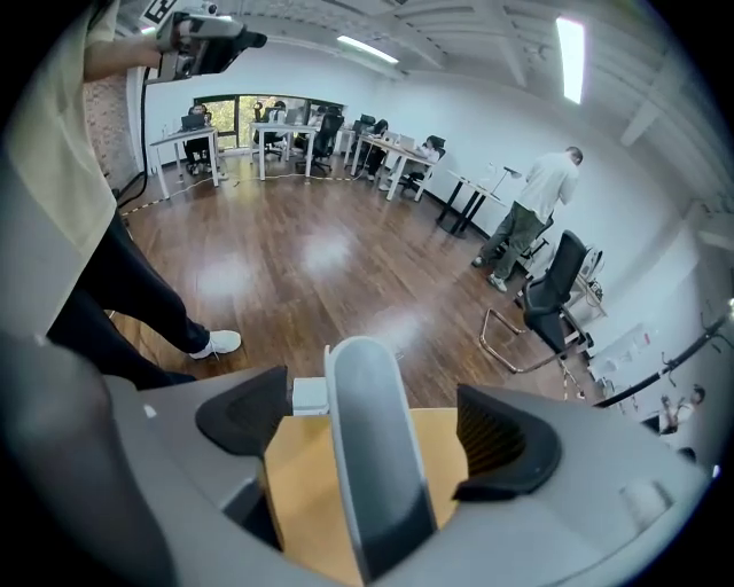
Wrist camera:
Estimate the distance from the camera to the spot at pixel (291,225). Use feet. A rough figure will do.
It's roughly 5 ft from the lens.

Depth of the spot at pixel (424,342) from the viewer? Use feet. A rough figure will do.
Estimated at 3 ft.

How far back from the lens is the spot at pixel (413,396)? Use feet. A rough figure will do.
Roughly 3 ft from the viewpoint.

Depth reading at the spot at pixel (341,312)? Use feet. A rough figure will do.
That's 3 ft.

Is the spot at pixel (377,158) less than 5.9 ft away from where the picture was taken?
no

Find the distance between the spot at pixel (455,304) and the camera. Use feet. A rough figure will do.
4 ft, roughly.

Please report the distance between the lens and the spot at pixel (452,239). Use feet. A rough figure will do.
It's roughly 7 ft from the lens.

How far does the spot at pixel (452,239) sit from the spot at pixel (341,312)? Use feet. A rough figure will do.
I get 6 ft.

